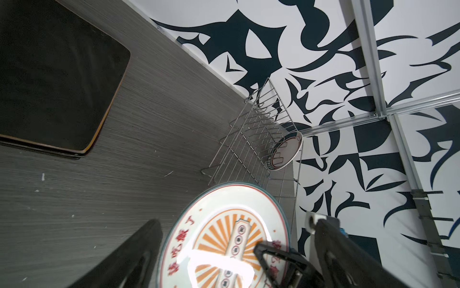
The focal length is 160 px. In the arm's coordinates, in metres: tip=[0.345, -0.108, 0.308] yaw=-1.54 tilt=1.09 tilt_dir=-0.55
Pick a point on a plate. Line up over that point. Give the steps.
Plate: at (235, 217)
Spot straight below the gripper: (110, 214)
Error right in the picture ≈ 0.125 m
Error up in the picture ≈ -0.004 m
Picture right, in the arm's axes = (cos(yaw), sin(yaw)) = (cos(-1.54), sin(-1.54)) = (0.031, -1.000)
Picture up, in the arm's axes = (-sin(yaw), cos(yaw)) = (1.000, 0.031)
Move = error right × picture right + error up × picture up = 0.125 × (0.031, -1.000) + (-0.004) × (1.000, 0.031) = (0.000, -0.125) m
New position = tip + move = (0.345, -0.108) + (0.000, -0.125) = (0.345, -0.233) m
Length of the move = √(0.000² + (-0.125)²) = 0.125 m
Lined up before the move (within 0.02 m)? 0.125 ≥ 0.02, so no
